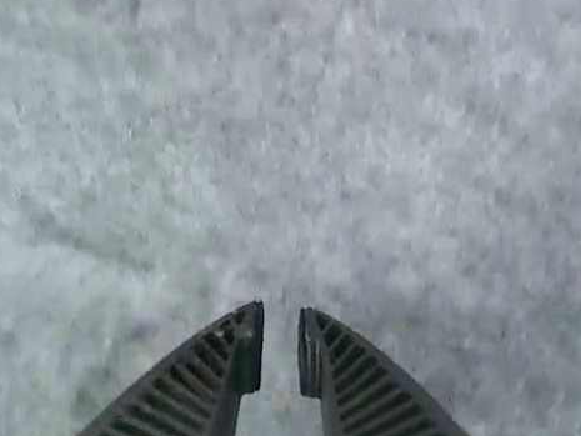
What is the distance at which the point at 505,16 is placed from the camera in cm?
18.9

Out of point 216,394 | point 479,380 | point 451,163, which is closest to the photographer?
point 216,394

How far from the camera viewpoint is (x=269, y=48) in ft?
0.590

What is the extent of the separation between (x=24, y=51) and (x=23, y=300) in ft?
0.244

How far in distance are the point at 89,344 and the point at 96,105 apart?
6.9cm

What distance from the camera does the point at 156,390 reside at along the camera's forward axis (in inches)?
3.98

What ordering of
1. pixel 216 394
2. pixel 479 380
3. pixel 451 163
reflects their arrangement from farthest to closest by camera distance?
pixel 451 163
pixel 479 380
pixel 216 394

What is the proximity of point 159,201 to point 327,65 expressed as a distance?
2.67 inches

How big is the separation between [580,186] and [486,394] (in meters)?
0.071

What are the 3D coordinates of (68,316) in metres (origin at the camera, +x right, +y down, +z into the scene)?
(-0.058, 0.026, 0.152)

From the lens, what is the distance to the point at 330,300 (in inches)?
6.12

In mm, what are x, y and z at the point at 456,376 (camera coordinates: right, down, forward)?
(45, 43, 150)

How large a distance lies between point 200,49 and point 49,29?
1.77 inches

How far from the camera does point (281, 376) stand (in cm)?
14.9

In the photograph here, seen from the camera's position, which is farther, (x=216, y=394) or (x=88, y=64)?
(x=88, y=64)

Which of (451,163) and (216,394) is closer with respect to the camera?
(216,394)

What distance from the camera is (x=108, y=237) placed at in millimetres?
158

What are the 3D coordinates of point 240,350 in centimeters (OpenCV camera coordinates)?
(-1.0, 2.7, 11.6)

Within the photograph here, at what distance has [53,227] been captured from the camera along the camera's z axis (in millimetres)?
159

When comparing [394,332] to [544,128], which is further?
[544,128]

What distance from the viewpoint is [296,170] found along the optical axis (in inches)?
6.60

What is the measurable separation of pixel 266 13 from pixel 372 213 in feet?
0.243

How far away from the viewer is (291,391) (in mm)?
148
